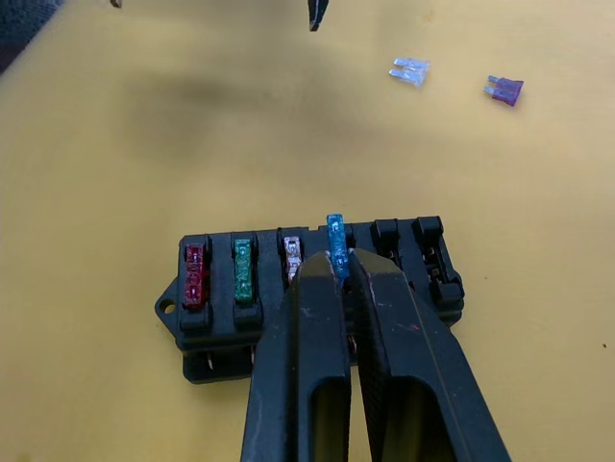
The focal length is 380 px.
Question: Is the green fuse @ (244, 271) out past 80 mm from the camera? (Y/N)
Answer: Y

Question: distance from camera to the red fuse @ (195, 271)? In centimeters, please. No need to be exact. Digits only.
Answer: 12

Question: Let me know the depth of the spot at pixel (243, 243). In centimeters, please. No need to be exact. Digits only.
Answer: 13

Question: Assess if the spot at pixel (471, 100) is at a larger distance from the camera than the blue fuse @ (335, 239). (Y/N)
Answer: Y

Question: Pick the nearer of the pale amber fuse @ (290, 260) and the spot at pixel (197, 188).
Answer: pale amber fuse @ (290, 260)

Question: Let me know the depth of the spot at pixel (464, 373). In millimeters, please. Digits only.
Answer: 62

